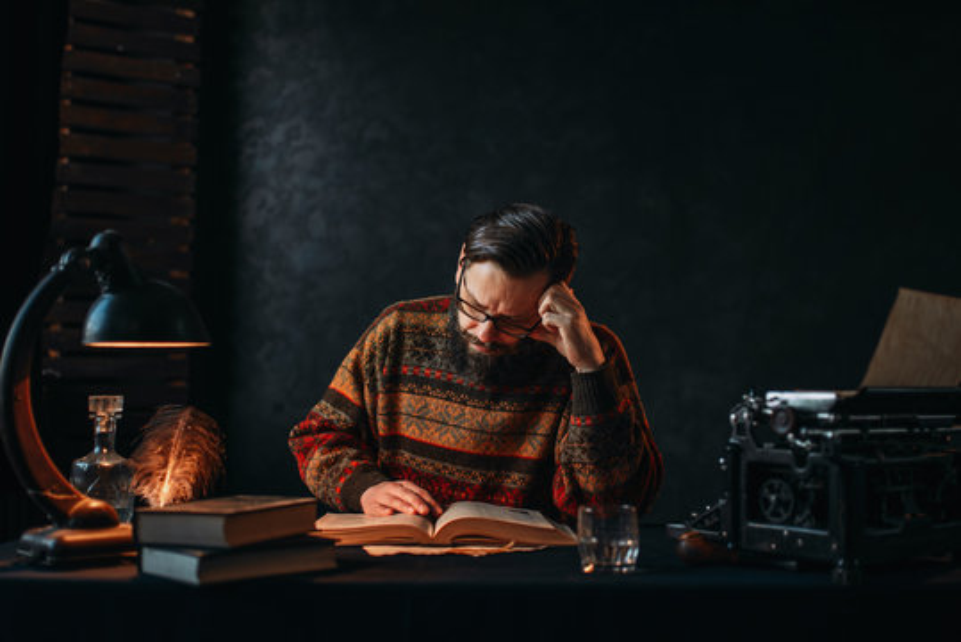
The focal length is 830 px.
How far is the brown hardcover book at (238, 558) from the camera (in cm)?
124.1
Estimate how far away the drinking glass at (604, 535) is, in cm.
131.9
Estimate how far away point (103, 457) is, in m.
1.569
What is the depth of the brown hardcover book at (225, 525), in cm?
124.5
